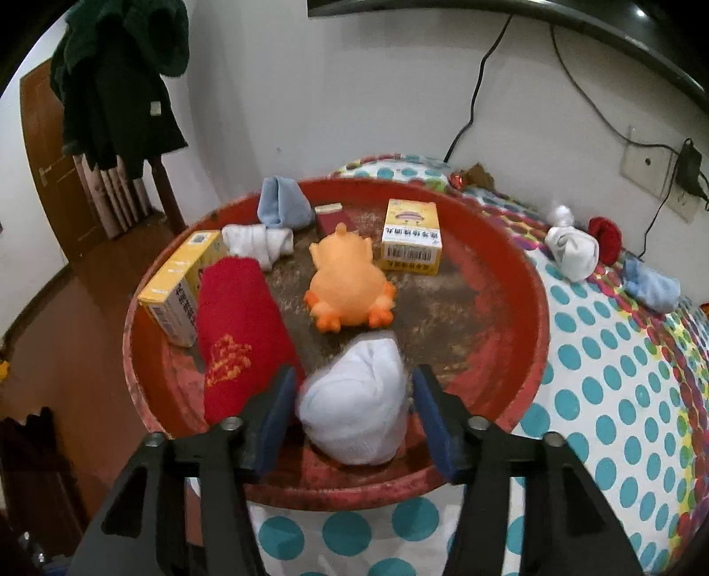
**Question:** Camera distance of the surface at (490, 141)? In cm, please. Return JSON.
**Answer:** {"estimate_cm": 34.3}

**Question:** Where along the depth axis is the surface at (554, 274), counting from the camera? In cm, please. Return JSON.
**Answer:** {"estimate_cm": 23.1}

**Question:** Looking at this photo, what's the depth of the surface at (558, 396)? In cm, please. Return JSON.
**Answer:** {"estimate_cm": 14.2}

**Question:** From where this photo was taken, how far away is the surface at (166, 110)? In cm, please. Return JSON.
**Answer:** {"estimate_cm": 53.0}

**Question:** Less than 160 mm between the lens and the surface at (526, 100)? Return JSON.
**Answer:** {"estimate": false}

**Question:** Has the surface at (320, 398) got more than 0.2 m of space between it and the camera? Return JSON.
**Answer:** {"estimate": false}

